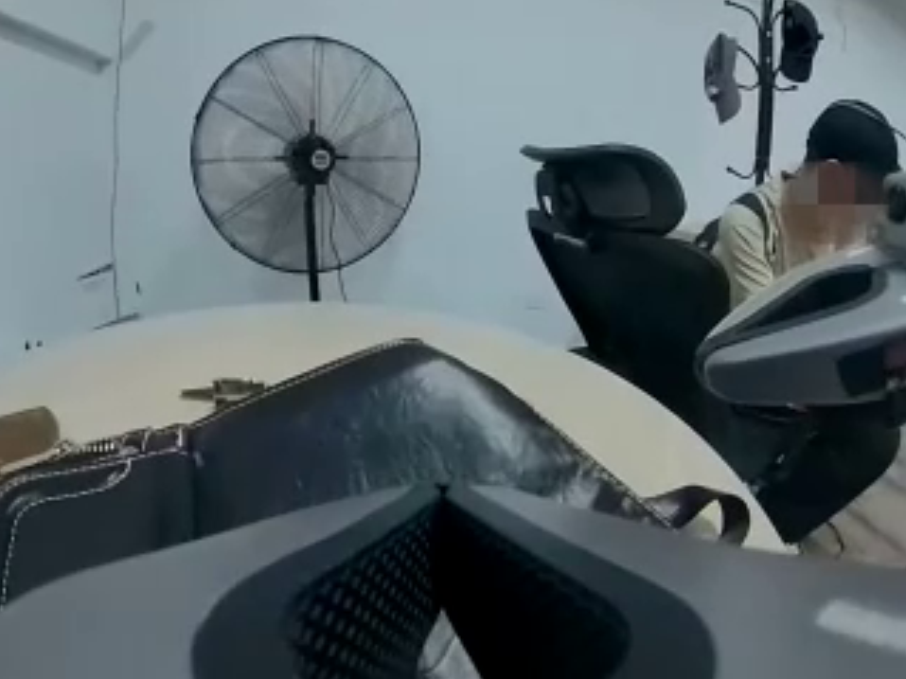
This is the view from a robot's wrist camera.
| the fan located at (305, 154) physical width | 0.74 m. |
| camera-to-fan located at (305, 154) distance | 1.30 m. |
